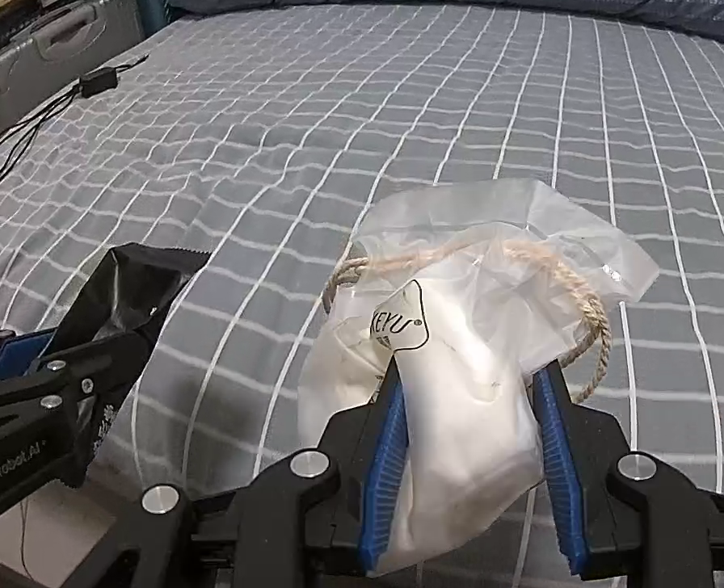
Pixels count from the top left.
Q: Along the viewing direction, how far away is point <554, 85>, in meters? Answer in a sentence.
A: The estimated depth of point <554, 85> from the camera is 0.545 m.
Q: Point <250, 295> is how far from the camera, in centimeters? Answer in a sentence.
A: Point <250, 295> appears at a camera distance of 33.2 cm.
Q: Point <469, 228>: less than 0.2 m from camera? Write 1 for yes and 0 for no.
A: 1
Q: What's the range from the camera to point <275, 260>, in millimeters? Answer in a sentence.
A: Looking through the camera, point <275, 260> is about 357 mm away.
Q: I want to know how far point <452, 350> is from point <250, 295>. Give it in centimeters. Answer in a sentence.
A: A straight line from point <452, 350> to point <250, 295> would be 24.3 cm long.
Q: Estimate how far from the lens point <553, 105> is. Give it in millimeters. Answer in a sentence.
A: In camera coordinates, point <553, 105> has a depth of 498 mm.
